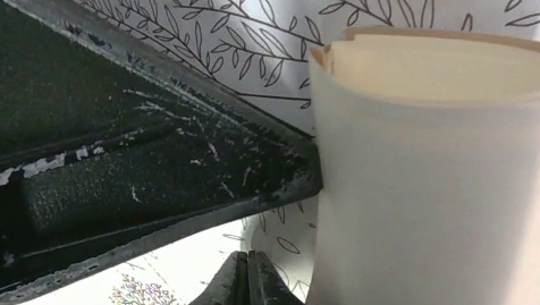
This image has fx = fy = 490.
What depth does the camera see the spot at (422, 17) at? Give it in centimeters. Number only.
9.6
Measure how far the spot at (64, 302) and the spot at (340, 17) are from each other. Give it in centimeters. Number only.
19.9
Depth check: is the spot at (408, 186) in front of the spot at (64, 302) from the camera's point of view? Yes or no?
Yes.
What is the distance between the camera and the spot at (340, 17)? Give it in centimeters. Number only.
10.4
